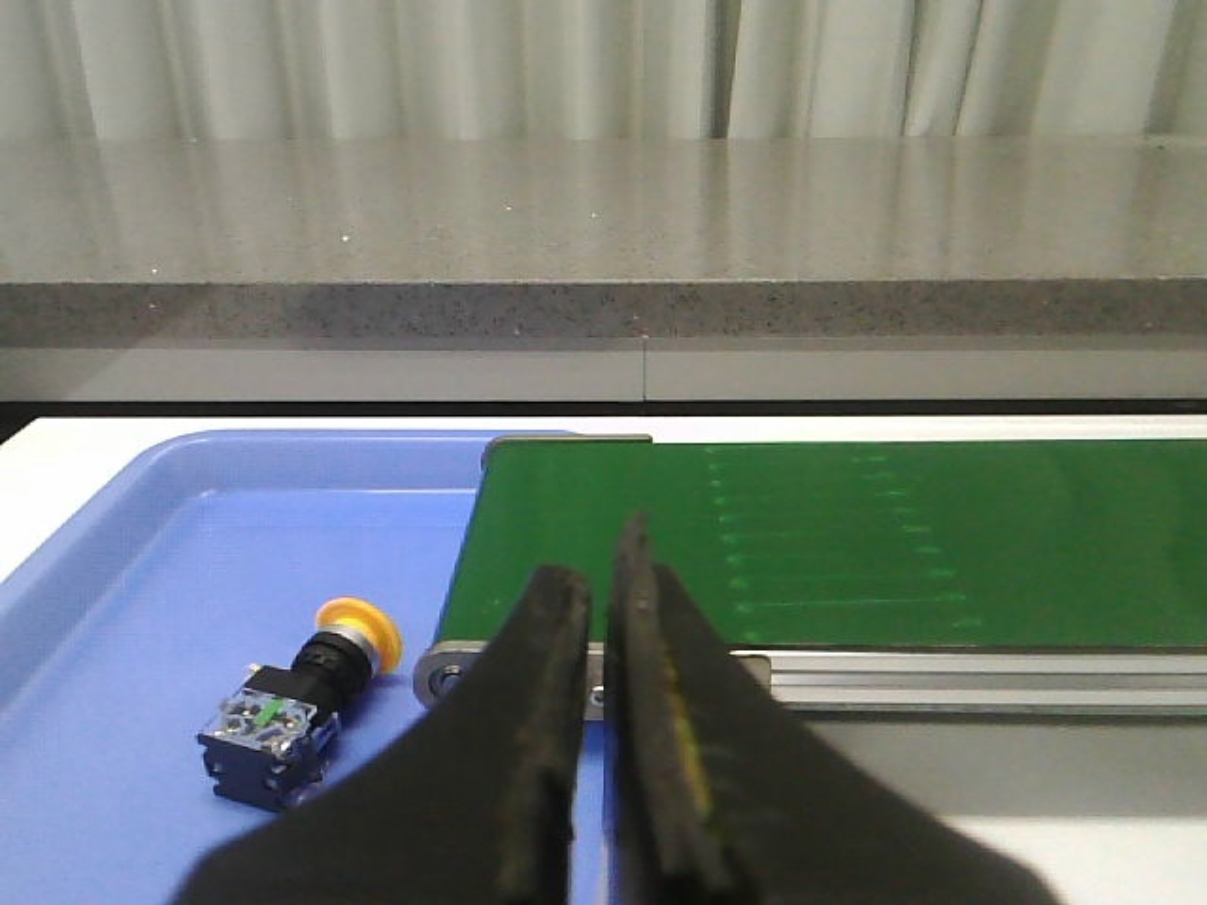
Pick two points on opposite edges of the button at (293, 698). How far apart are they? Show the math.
Actual span ≈ 4.1 cm
Endpoints: (252, 668), (338, 732)
Span in the image = √((338 - 252)² + (732 - 668)²) = 107 px
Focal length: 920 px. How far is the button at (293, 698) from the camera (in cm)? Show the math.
Depth = focal length × actual span / span in the image = 920 × 4.1 / 107 = 35.3 cm
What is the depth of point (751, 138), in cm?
110.3
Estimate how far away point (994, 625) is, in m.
0.309
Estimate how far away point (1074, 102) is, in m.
1.095
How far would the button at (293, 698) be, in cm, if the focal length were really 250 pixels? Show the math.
Depth = focal length × actual span / span in the image = 250 × 4.1 / 107 = 9.6 cm
